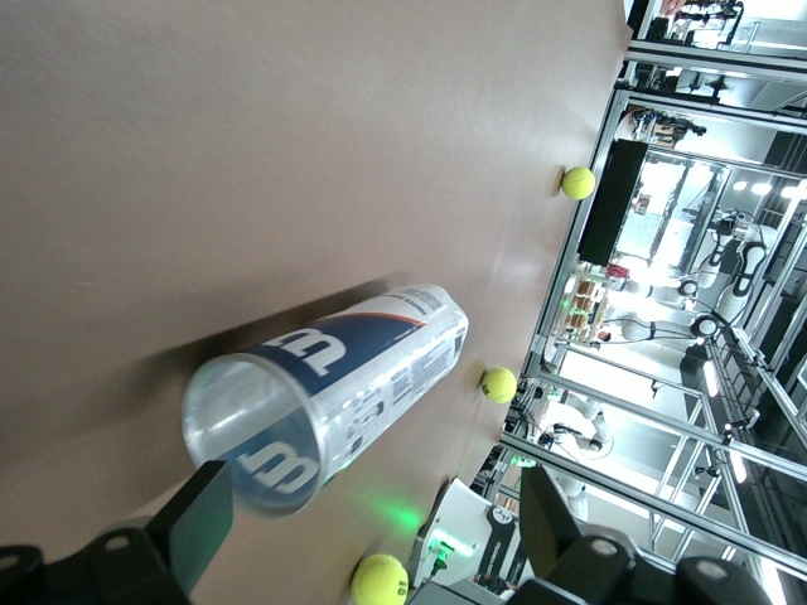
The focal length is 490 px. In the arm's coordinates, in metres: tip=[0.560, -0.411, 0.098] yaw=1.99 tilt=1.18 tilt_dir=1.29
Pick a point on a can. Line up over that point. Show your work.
Can: pixel (290, 409)
Spot straight below the gripper: (157, 381)
Error right in the picture ≈ 0.026 m
Error up in the picture ≈ -0.023 m
Picture right, in the arm's axes = (cos(yaw), sin(yaw)) = (cos(1.99), sin(1.99)) = (-0.407, 0.913)
Picture up, in the arm's axes = (-sin(yaw), cos(yaw)) = (-0.913, -0.407)
Move = error right · picture right + error up · picture up = 0.026 · (-0.407, 0.913) + (-0.023) · (-0.913, -0.407) = (0.010, 0.033) m
Goal = tip + move = (0.560, -0.411) + (0.010, 0.033) = (0.570, -0.378) m
Length of the move = √(0.010² + 0.033²) = 0.034 m
Lined up before moving (within 0.02 m)? 0.034 ≥ 0.02, so no
